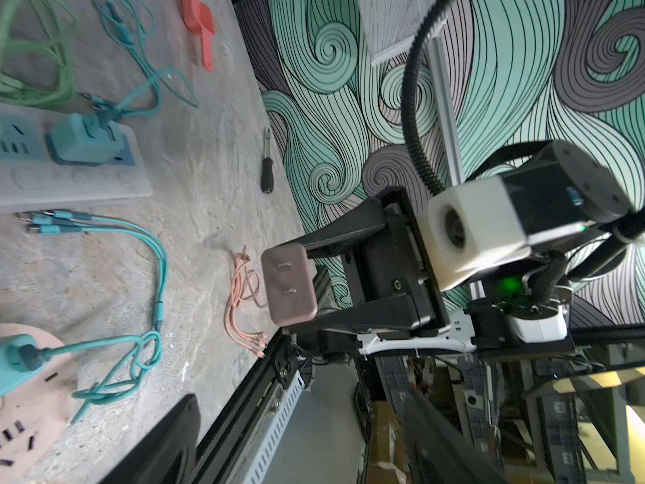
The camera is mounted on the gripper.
### Say the depth of point column 299, row 54. [m]
0.718 meters.

### Kindly provide the distance between point column 299, row 54 and point column 92, row 197. [m]
0.648 meters.

### Answer this for the image: point column 607, row 27 closer to the camera than point column 74, row 110? Yes or no?
No.

### I need to know if point column 279, row 426 is closer than 0.91 meters to the camera. Yes or no?
Yes.

### is point column 92, row 197 nearer to camera compared to point column 188, row 364
Yes or no?
Yes.

### Please report the distance between the lens and point column 173, row 272. [m]
0.345 meters.

